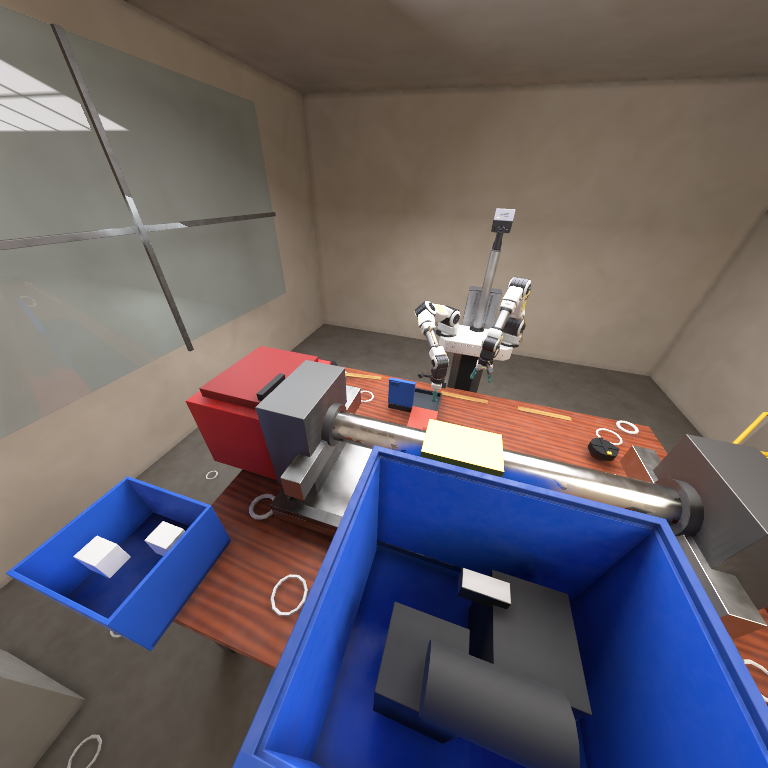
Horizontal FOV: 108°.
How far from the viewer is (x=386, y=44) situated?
1829 millimetres

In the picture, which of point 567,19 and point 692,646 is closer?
point 692,646

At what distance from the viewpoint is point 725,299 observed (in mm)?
2636

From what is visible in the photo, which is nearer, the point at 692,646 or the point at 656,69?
the point at 692,646

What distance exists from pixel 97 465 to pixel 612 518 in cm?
260.9

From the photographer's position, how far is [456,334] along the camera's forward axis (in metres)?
1.686

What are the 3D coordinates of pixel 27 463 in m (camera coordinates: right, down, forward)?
(-1.881, 0.420, 1.471)

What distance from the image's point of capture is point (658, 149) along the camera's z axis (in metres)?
2.408

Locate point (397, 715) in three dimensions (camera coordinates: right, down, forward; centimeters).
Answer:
(2.7, 67.2, 56.5)

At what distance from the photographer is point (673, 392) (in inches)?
118.88

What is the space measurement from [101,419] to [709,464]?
2.833 meters

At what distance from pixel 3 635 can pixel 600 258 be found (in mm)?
5053

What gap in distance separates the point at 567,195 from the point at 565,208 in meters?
0.109

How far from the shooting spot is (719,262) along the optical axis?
268.6 centimetres

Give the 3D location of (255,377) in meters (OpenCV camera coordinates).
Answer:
(-0.508, -0.026, 1.101)

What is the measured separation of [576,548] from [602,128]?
348.8 cm

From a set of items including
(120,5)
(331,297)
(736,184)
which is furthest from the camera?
(331,297)

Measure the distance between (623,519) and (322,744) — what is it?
0.804 meters

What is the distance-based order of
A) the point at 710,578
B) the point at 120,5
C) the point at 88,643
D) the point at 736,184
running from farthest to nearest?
the point at 736,184, the point at 120,5, the point at 88,643, the point at 710,578

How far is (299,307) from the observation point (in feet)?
11.934

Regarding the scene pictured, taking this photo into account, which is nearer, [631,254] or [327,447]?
[327,447]

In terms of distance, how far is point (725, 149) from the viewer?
2303 mm

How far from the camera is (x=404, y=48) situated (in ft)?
6.144
